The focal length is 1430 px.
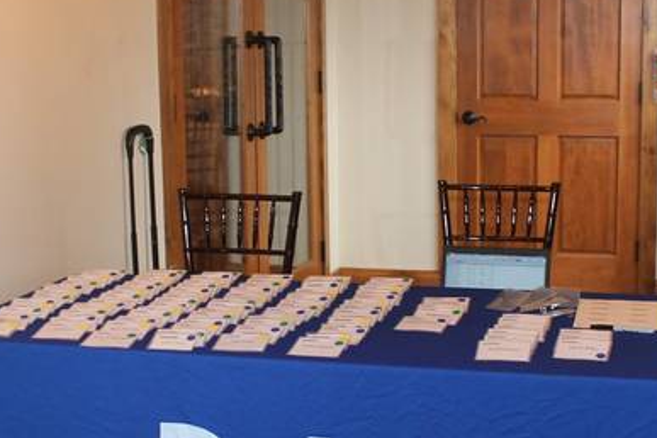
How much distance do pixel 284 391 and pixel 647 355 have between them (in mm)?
749

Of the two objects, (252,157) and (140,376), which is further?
(252,157)

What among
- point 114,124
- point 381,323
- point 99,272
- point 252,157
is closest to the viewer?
point 381,323

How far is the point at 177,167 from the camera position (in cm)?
518

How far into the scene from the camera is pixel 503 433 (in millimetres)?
2810

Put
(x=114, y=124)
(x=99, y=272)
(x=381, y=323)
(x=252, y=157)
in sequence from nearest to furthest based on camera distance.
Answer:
1. (x=381, y=323)
2. (x=99, y=272)
3. (x=114, y=124)
4. (x=252, y=157)

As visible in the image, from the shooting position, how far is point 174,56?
514cm

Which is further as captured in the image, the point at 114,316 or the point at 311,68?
the point at 311,68

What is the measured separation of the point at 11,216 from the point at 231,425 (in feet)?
4.45

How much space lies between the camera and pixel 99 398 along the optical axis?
3051 mm

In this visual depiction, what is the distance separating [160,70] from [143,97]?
0.18 metres

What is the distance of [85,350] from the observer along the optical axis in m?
3.06

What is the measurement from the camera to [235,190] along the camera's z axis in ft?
19.6

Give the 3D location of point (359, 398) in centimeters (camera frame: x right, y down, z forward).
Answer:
(6, 36, 289)

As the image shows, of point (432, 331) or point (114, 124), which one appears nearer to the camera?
point (432, 331)

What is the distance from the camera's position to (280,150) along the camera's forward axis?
656 centimetres

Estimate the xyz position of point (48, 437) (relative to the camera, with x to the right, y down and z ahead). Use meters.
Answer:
(-0.61, 0.47, 3.09)

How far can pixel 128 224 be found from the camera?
15.8ft

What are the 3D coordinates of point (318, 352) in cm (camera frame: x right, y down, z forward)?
(-2, 28, 297)

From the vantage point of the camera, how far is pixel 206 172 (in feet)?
18.4

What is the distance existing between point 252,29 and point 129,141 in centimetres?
147

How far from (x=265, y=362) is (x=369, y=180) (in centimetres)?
449

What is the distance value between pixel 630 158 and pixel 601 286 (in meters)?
0.65
